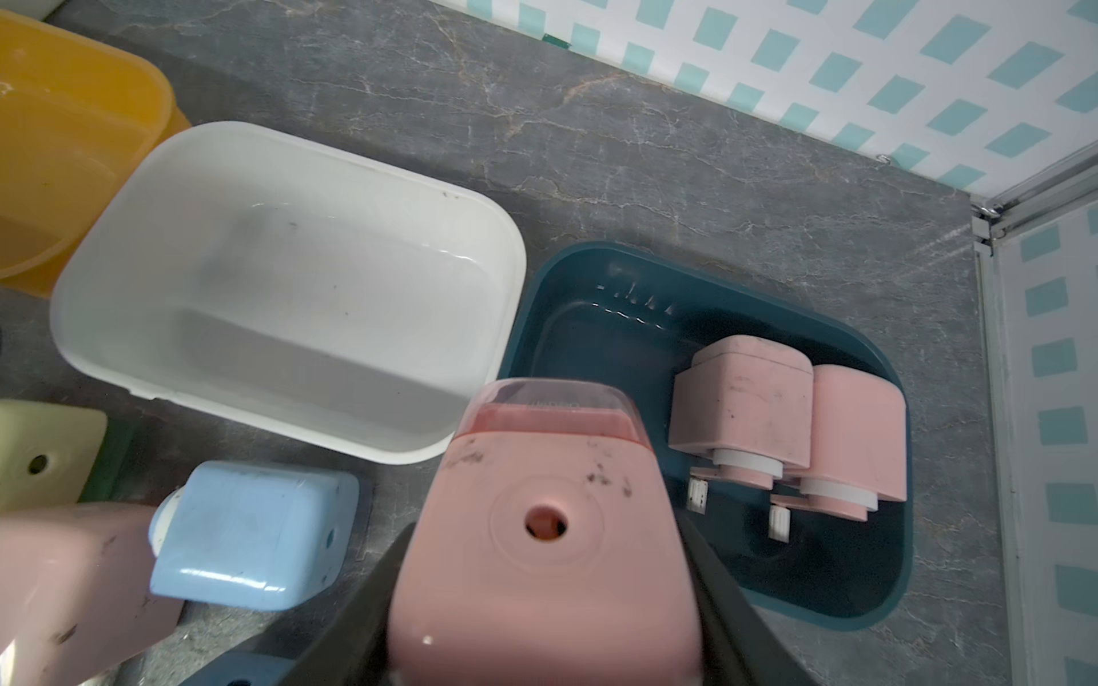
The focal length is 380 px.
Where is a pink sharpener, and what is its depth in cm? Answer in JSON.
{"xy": [512, 537], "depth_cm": 6.4}
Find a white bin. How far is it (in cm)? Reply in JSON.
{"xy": [287, 287], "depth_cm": 28.6}
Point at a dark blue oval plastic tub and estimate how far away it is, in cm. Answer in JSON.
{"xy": [619, 315], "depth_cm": 30.6}
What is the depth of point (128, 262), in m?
0.243
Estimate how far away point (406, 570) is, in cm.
6.4
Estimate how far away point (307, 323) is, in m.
0.279
